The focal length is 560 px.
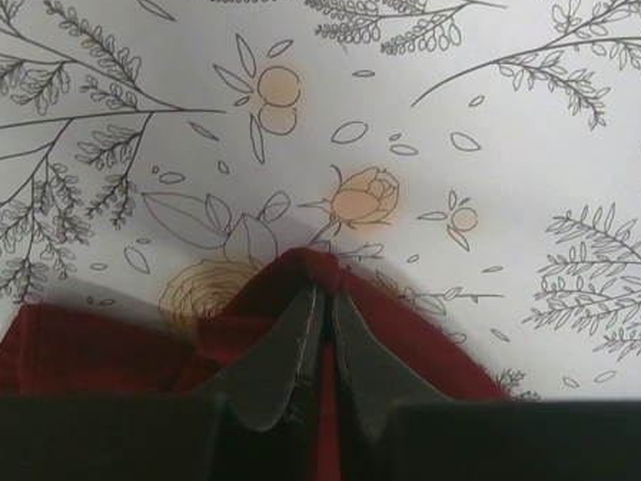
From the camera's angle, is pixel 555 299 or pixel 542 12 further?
pixel 555 299

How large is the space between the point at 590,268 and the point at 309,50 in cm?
10.7

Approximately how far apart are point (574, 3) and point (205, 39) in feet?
0.287

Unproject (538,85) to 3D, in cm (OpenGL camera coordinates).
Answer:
(5.5, 3.9, -14.0)

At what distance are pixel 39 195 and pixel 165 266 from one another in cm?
3.8

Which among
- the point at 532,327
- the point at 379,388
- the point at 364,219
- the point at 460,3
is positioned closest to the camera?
the point at 379,388

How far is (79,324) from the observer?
0.551 ft

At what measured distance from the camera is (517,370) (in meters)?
0.190

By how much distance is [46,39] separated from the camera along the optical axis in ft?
0.426

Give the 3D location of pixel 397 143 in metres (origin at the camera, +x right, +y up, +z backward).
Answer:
(0.020, 0.025, -0.146)

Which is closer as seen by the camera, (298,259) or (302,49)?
(302,49)

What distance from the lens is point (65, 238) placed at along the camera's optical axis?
6.17 inches

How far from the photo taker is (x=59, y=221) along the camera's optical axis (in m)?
0.154

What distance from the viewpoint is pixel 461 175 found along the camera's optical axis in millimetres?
152

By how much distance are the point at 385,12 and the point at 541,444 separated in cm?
11.7

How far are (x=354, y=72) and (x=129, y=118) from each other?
0.187 ft

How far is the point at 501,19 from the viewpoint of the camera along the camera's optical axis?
0.431ft

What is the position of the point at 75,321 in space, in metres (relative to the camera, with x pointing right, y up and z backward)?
(-0.073, -0.024, -0.168)

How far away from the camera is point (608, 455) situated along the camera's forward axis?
1.22 inches

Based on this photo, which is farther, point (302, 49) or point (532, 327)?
point (532, 327)

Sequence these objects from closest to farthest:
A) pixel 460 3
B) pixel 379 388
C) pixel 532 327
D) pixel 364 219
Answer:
pixel 379 388 < pixel 460 3 < pixel 364 219 < pixel 532 327

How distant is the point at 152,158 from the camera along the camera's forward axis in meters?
0.146

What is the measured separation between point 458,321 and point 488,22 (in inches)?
3.55
